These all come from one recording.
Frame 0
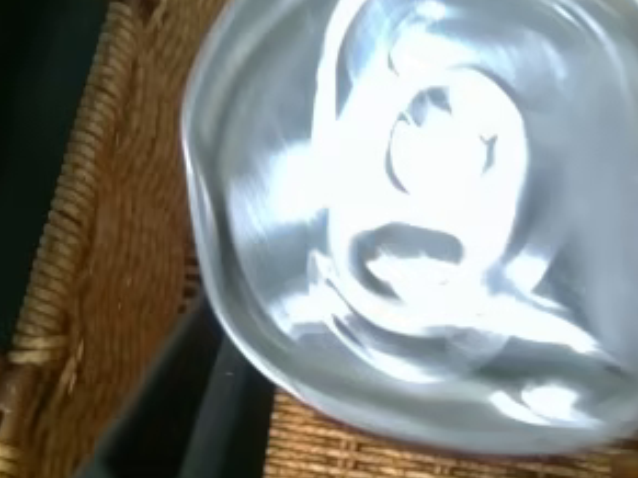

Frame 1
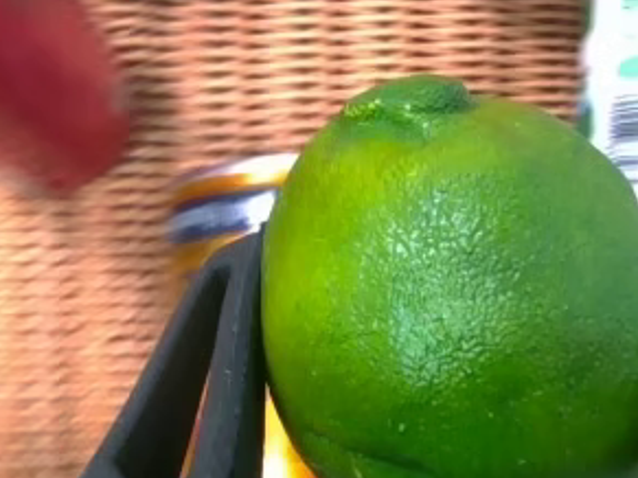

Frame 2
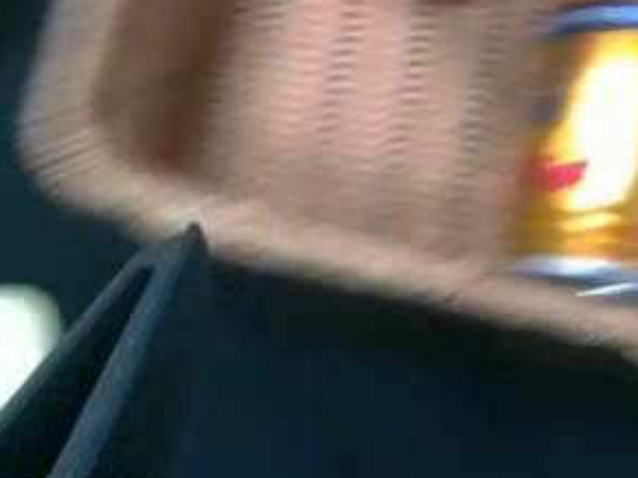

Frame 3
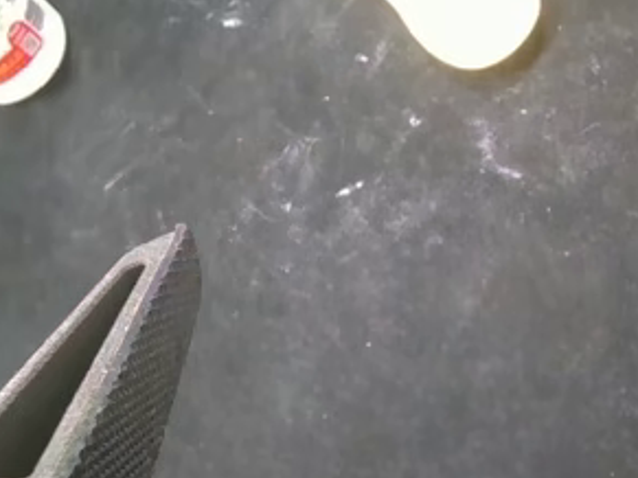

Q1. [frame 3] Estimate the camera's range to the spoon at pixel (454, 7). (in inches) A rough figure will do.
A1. Looking through the camera, the spoon at pixel (454, 7) is about 11 inches away.

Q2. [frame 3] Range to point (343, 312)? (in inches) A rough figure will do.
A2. Seen from the camera, point (343, 312) lies at a depth of 10 inches.

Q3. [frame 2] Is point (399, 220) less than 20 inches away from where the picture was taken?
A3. yes

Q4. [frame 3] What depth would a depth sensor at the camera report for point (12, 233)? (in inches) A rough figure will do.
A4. In camera coordinates, point (12, 233) has a depth of 13 inches.

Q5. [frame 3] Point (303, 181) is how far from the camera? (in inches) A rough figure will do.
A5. The distance from the camera to point (303, 181) comes out to 11 inches.

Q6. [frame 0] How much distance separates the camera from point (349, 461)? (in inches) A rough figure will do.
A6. In camera coordinates, point (349, 461) has a depth of 8 inches.

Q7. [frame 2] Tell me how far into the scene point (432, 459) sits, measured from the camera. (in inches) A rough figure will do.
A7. The estimated depth of point (432, 459) from the camera is 10 inches.

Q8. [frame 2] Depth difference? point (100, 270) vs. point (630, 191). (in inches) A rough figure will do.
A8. Subtracting the depth of point (630, 191) from that of point (100, 270) gives 3 inches.

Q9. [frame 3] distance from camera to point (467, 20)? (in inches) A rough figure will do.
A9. In camera coordinates, point (467, 20) has a depth of 11 inches.

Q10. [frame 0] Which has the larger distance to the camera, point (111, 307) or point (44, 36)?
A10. Between point (111, 307) and point (44, 36), the object deeper in the scene is point (44, 36).

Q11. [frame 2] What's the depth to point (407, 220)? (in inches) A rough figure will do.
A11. Point (407, 220) is at a depth of 11 inches.

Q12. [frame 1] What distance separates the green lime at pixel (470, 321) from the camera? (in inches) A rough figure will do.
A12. Along the camera's viewing axis, the green lime at pixel (470, 321) is 3 inches out.

